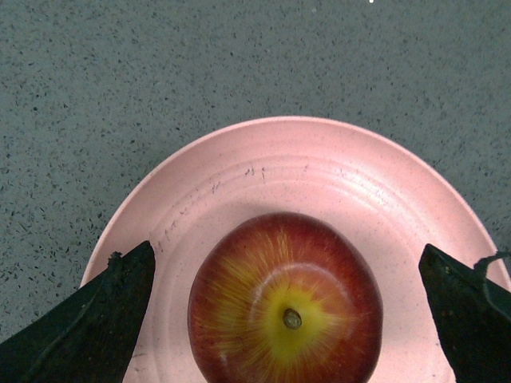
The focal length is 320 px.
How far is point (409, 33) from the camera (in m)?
0.261
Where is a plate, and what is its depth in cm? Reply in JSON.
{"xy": [334, 171], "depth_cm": 19.8}
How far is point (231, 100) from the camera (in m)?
0.219
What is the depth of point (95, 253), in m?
0.152
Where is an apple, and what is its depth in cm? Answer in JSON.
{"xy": [284, 303], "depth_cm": 10.8}
